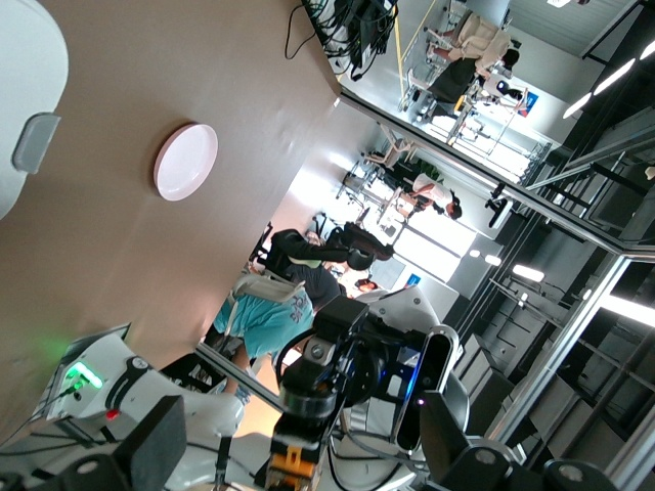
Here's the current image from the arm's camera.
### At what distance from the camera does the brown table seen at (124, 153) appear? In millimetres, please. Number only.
718

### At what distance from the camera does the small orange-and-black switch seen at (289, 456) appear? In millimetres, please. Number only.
321

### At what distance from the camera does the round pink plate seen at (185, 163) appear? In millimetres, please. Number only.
879

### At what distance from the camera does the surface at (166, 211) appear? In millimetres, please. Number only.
937

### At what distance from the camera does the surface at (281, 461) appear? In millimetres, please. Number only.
324

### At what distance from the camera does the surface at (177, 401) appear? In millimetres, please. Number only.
144

